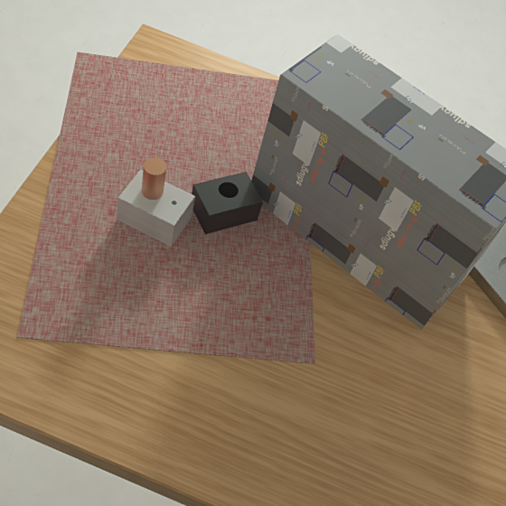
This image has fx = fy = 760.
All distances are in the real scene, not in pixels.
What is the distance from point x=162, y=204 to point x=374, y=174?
approximately 8.5in
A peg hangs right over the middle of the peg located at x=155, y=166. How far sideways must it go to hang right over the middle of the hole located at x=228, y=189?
approximately 3.2in
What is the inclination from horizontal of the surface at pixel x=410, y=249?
approximately 90°
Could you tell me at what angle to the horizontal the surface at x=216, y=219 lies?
approximately 90°
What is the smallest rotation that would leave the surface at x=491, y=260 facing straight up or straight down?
approximately 0°
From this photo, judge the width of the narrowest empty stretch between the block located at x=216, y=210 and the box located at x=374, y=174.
approximately 0.2in
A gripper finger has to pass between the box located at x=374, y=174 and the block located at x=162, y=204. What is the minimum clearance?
approximately 2.9in
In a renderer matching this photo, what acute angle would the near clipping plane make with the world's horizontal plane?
approximately 36°
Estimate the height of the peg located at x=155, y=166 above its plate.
approximately 1.5in
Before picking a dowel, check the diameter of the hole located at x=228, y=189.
approximately 0.8in
